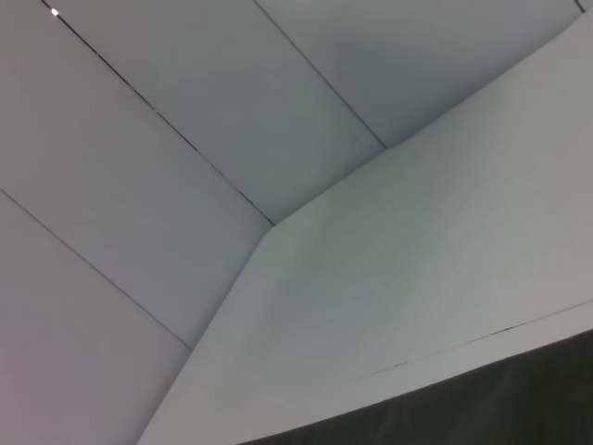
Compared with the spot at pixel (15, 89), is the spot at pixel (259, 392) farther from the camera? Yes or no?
no

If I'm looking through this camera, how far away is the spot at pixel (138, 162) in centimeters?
116.0

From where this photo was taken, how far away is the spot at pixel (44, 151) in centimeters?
103.5

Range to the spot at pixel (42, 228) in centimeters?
99.1

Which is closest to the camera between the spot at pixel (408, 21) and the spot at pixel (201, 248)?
spot at pixel (408, 21)

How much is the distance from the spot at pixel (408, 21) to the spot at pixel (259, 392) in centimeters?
62.8

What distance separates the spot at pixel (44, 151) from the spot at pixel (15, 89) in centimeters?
12.5

